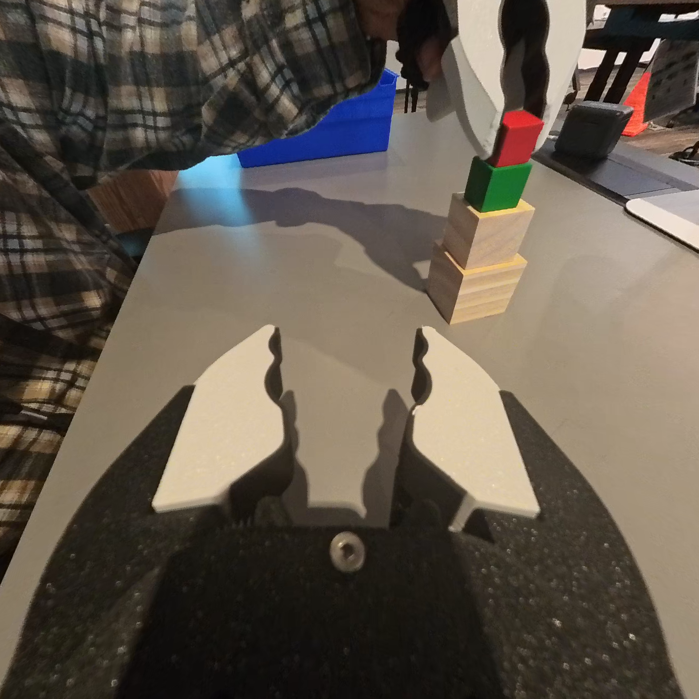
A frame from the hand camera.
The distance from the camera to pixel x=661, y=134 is 2684 mm.
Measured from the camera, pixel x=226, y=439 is 73 mm away.
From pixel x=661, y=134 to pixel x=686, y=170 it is 3707 mm.
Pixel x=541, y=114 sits 157 mm from the camera.
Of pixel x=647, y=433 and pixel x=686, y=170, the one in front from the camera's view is pixel x=647, y=433.
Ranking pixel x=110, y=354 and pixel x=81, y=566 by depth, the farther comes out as pixel x=110, y=354.
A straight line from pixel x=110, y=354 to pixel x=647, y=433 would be 394 mm long.
